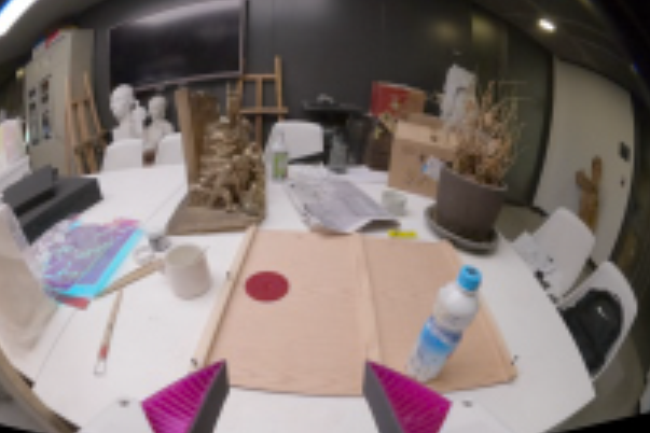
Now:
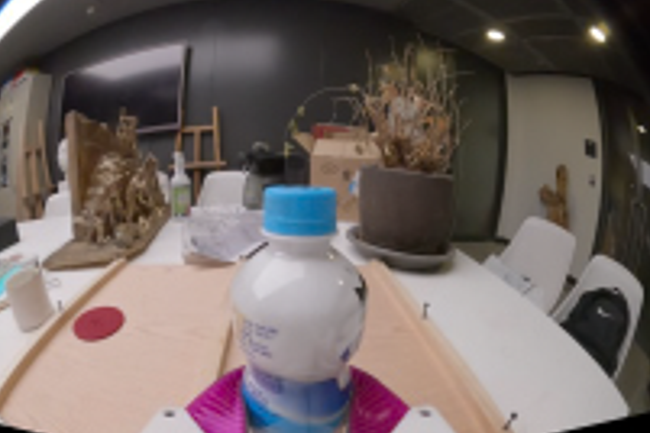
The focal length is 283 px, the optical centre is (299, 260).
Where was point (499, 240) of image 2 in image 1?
[535, 209]
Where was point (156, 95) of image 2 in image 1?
[215, 44]
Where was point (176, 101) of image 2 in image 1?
[237, 51]
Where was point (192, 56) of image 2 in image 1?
[250, 8]
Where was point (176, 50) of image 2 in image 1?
[234, 2]
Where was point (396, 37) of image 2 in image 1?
[453, 7]
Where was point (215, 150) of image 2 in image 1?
[277, 97]
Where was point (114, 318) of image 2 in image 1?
[279, 281]
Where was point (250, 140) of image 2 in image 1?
[314, 91]
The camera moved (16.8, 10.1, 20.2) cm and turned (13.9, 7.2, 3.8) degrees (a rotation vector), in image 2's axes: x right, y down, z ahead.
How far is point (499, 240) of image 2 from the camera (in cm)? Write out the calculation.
In image 1: (535, 209)
Lens distortion: too large to triangulate
Depth ≈ 341.6 cm
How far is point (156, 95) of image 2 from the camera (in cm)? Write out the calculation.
In image 1: (215, 44)
Lens distortion: too large to triangulate
Depth ≈ 198.1 cm
